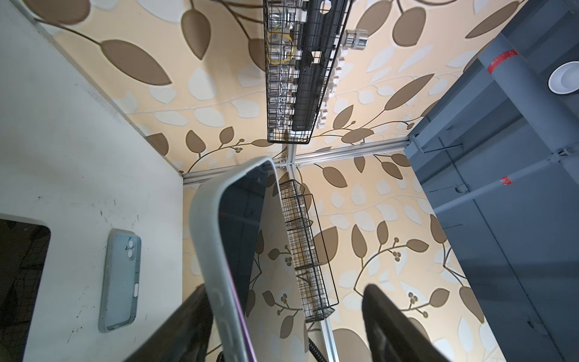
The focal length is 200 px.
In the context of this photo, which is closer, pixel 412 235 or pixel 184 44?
pixel 184 44

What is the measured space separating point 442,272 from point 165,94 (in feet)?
3.244

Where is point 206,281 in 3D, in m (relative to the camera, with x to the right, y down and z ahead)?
(-0.027, 0.030, 0.065)

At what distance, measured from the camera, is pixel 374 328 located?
8.3cm

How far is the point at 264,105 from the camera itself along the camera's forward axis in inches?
22.03

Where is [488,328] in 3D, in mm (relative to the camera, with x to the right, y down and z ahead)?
(642, 443, 645)

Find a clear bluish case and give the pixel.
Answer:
[121,279]

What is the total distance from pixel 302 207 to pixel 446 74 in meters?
0.594

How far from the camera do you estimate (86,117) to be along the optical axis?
0.354 m

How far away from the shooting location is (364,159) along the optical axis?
0.876 meters

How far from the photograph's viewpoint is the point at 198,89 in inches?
18.74

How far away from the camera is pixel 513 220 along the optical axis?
220.8 centimetres

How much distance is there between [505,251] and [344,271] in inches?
112.47

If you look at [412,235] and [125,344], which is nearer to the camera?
[125,344]

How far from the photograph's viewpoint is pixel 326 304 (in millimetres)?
621

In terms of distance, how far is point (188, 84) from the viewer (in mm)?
458

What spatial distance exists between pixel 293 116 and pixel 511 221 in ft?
10.234

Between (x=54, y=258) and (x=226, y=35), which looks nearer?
(x=54, y=258)
